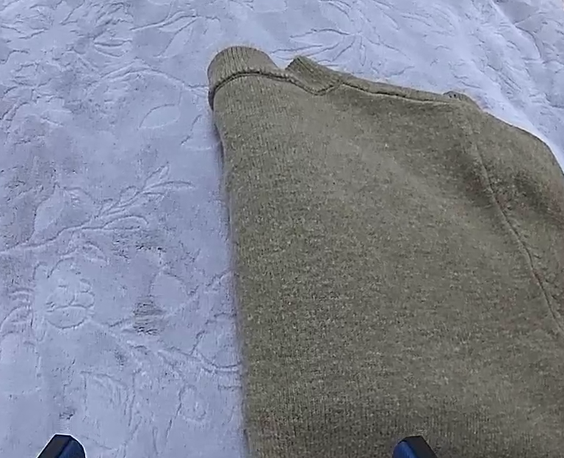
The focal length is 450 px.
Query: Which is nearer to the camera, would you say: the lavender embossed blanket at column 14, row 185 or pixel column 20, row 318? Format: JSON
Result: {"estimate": "pixel column 20, row 318"}
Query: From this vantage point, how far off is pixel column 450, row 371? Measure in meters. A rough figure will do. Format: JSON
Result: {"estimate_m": 0.19}
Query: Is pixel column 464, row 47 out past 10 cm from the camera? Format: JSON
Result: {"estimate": true}
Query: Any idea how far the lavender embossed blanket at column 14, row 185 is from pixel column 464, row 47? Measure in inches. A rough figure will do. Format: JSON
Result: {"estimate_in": 13}
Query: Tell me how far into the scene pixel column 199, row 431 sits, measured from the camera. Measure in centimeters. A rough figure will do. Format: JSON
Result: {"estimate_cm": 19}
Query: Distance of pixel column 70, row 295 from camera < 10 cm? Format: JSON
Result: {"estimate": false}
